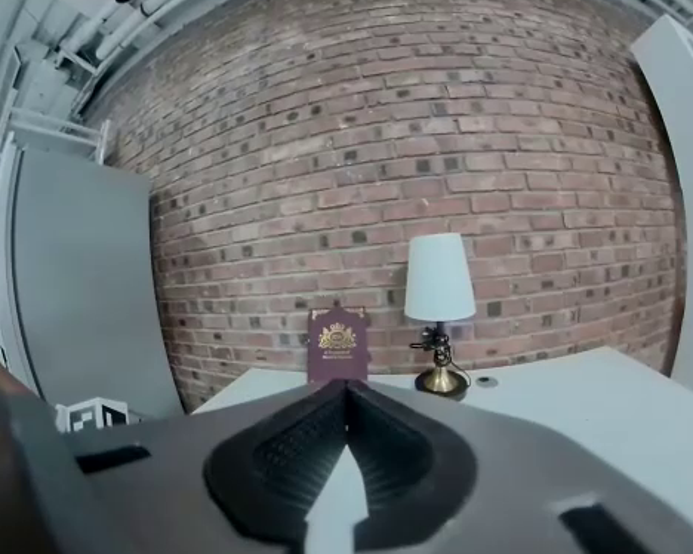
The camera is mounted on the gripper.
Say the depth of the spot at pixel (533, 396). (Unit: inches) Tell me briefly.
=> The camera is separated from the spot at pixel (533, 396) by 15.4 inches.
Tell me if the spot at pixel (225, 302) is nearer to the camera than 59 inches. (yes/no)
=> yes
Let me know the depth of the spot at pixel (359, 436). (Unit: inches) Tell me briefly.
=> The spot at pixel (359, 436) is at a depth of 3.7 inches.
